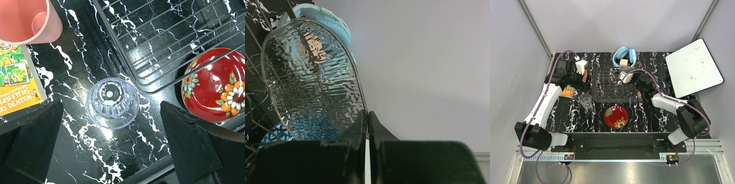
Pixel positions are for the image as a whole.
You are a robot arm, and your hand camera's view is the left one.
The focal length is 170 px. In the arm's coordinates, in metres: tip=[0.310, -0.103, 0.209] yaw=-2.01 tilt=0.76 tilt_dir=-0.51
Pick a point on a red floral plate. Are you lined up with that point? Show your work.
Red floral plate: pixel (219, 85)
Going straight down, the gripper lands at: (106, 81)
Gap right in the picture ≈ 0.243 m
Gap up in the picture ≈ -0.006 m
Picture right, in the arm's axes = (cos(yaw), sin(yaw)) = (cos(-2.01), sin(-2.01)) = (-0.425, -0.905)
Picture up, in the arm's axes = (-sin(yaw), cos(yaw)) = (0.905, -0.425)
Move = gap right * picture right + gap up * picture up = 0.243 * (-0.425, -0.905) + (-0.006) * (0.905, -0.425) = (-0.109, -0.217) m
Goal = tip + move = (0.310, -0.103) + (-0.109, -0.217) = (0.201, -0.320) m
Length of the move = sqrt((-0.109)^2 + (-0.217)^2) = 0.243 m
Lined up (within 0.02 m)? 0.243 >= 0.02, so no
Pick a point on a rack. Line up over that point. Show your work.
Rack: pixel (165, 25)
Going straight down, the gripper lands at: (106, 81)
Gap right in the picture ≈ 0.119 m
Gap up in the picture ≈ 0.116 m
Picture right, in the arm's axes = (cos(yaw), sin(yaw)) = (cos(-2.01), sin(-2.01)) = (-0.425, -0.905)
Picture up, in the arm's axes = (-sin(yaw), cos(yaw)) = (0.905, -0.425)
Move = gap right * picture right + gap up * picture up = 0.119 * (-0.425, -0.905) + 0.116 * (0.905, -0.425) = (0.054, -0.157) m
Goal = tip + move = (0.310, -0.103) + (0.054, -0.157) = (0.364, -0.260) m
Length of the move = sqrt(0.054^2 + (-0.157)^2) = 0.166 m
Already lined up (within 0.02 m)? 0.166 >= 0.02, so no
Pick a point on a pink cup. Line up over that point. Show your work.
Pink cup: pixel (13, 7)
Going straight down, the gripper lands at: (106, 81)
Gap right in the picture ≈ -0.147 m
Gap up in the picture ≈ 0.119 m
Picture right, in the arm's axes = (cos(yaw), sin(yaw)) = (cos(-2.01), sin(-2.01)) = (-0.425, -0.905)
Picture up, in the arm's axes = (-sin(yaw), cos(yaw)) = (0.905, -0.425)
Move = gap right * picture right + gap up * picture up = -0.147 * (-0.425, -0.905) + 0.119 * (0.905, -0.425) = (0.170, 0.082) m
Goal = tip + move = (0.310, -0.103) + (0.170, 0.082) = (0.480, -0.021) m
Length of the move = sqrt(0.170^2 + 0.082^2) = 0.189 m
Already lined up (within 0.02 m)? 0.189 >= 0.02, so no
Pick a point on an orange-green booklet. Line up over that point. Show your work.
Orange-green booklet: pixel (2, 80)
Going straight down, the gripper lands at: (106, 81)
Gap right in the picture ≈ -0.194 m
Gap up in the picture ≈ 0.002 m
Picture right, in the arm's axes = (cos(yaw), sin(yaw)) = (cos(-2.01), sin(-2.01)) = (-0.425, -0.905)
Picture up, in the arm's axes = (-sin(yaw), cos(yaw)) = (0.905, -0.425)
Move = gap right * picture right + gap up * picture up = -0.194 * (-0.425, -0.905) + 0.002 * (0.905, -0.425) = (0.084, 0.175) m
Goal = tip + move = (0.310, -0.103) + (0.084, 0.175) = (0.394, 0.072) m
Length of the move = sqrt(0.084^2 + 0.175^2) = 0.194 m
Already lined up (within 0.02 m)? 0.194 >= 0.02, so no
